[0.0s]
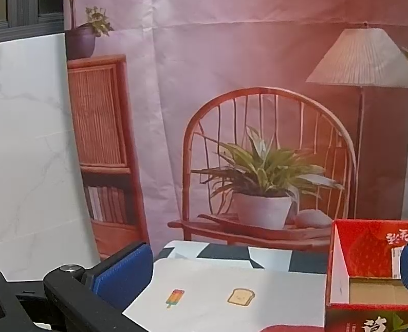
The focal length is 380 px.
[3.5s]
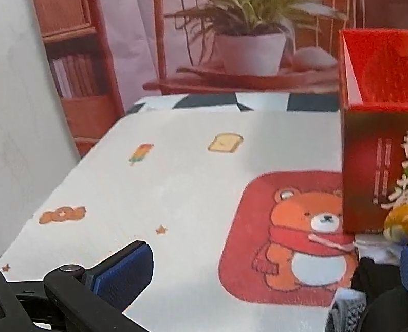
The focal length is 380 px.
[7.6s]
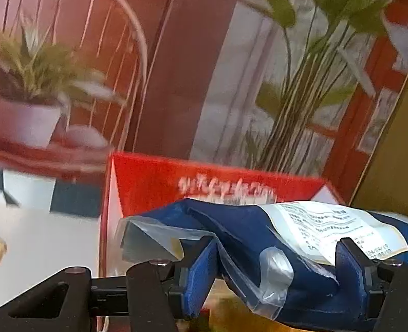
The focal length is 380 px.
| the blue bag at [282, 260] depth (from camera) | 13.9 centimetres |
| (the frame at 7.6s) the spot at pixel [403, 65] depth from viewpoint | 68.4 centimetres |
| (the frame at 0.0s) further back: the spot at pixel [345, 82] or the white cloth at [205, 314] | The spot at pixel [345, 82] |
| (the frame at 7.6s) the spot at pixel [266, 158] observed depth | 77.3 centimetres |
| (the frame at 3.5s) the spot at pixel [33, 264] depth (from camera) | 37.1 centimetres |
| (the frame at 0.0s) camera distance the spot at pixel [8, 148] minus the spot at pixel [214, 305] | 45.1 centimetres |
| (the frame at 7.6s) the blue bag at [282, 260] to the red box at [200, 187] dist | 36.4 centimetres |
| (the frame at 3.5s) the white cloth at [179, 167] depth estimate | 47.9 centimetres |
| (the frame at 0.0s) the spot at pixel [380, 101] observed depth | 72.6 centimetres |
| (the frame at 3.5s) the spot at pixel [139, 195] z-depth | 44.1 centimetres |
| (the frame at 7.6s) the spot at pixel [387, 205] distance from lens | 81.8 centimetres |
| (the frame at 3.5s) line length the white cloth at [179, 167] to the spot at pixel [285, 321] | 25.4 centimetres |
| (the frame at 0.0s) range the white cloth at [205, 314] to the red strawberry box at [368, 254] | 29.2 centimetres |
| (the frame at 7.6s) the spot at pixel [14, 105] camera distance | 64.3 centimetres |
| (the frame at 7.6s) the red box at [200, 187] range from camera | 50.2 centimetres |
